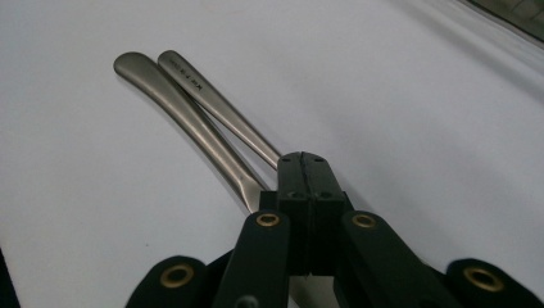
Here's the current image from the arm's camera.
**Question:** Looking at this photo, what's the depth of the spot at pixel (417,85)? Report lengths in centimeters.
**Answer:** 13.8

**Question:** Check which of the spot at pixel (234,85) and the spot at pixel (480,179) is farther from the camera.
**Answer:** spot at pixel (234,85)

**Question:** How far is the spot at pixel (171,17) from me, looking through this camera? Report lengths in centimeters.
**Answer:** 17.1

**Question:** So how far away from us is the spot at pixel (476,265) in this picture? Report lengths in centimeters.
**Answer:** 5.5

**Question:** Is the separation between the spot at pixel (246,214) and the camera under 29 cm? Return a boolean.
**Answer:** True

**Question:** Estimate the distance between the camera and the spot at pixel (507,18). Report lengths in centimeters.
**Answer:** 14.8

